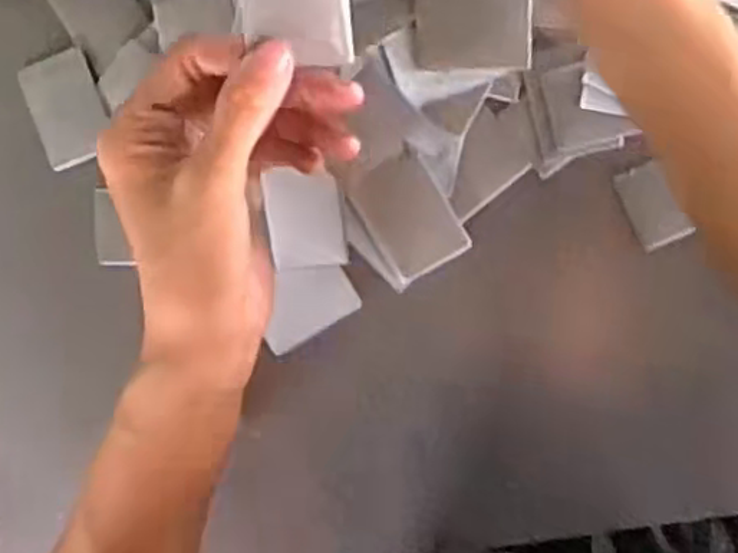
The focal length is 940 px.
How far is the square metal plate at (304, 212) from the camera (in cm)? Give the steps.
Endpoints: (291, 168), (291, 268)
True size ≈ 4.5 cm
Size in the image = 268 - 168 = 100 px
Depth = focal length × true size / size in the image = 940 × 4.5 / 100 = 42.3 cm
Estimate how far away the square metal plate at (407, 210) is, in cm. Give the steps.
Endpoints: (375, 166), (439, 266)
True size ≈ 5.3 cm
Size in the image = √((439 - 375)² + (266 - 166)²) = 119 px
Depth = focal length × true size / size in the image = 940 × 5.3 / 119 = 41.9 cm
